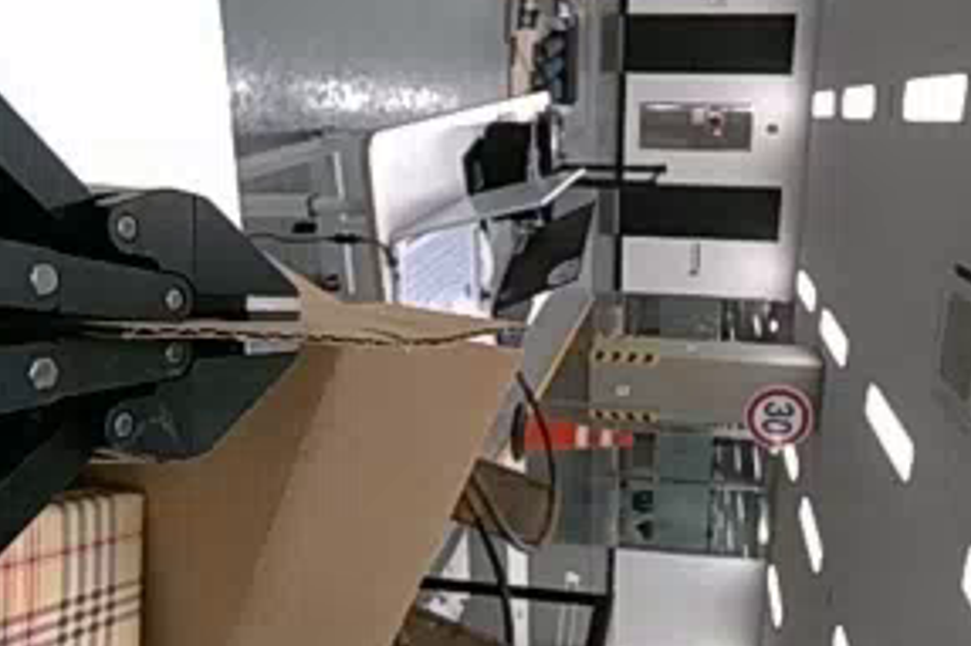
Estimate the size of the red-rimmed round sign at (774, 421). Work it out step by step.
Physical size ≈ 48.5 cm
Edge pixels: (757, 439), (803, 394)
Size in the image = √((803 − 757)² + (439 − 394)²) = 64 px
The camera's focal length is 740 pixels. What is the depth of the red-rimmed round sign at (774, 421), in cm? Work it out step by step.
Depth = focal length × physical size / size in the image = 740 × 48.5 / 64 = 560.8 cm
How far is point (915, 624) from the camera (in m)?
4.68
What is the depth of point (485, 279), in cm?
154.9
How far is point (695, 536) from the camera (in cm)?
1218.2
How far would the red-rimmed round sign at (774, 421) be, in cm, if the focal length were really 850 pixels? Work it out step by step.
Depth = focal length × physical size / size in the image = 850 × 48.5 / 64 = 644.1 cm
